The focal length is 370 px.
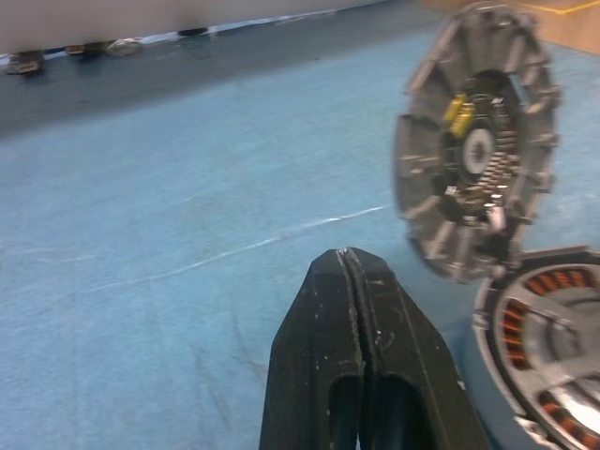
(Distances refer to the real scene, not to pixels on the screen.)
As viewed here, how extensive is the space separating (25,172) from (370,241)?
28.3cm

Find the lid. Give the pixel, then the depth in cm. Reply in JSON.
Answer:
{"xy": [476, 141], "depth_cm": 12.7}

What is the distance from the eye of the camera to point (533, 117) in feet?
0.458

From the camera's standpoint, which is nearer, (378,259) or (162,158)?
(378,259)

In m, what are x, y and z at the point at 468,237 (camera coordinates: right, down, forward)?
(0.058, 0.003, 0.127)

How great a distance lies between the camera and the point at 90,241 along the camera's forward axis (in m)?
0.226

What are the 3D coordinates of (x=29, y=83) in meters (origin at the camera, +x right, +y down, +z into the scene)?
(-0.338, -0.182, 0.453)

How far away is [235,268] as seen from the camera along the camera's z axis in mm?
199

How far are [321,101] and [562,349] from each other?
28.2 cm

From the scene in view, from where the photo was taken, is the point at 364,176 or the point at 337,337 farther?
the point at 364,176

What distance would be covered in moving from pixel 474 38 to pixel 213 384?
15.7 centimetres

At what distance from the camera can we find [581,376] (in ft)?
0.376

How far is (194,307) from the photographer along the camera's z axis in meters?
0.183

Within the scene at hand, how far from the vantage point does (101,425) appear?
5.70 inches

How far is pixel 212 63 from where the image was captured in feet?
1.473

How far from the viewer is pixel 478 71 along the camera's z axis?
116 millimetres

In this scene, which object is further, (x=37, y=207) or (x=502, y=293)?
(x=37, y=207)

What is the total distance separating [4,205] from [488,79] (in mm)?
313

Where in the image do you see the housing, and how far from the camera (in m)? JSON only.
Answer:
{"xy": [548, 347], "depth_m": 0.122}
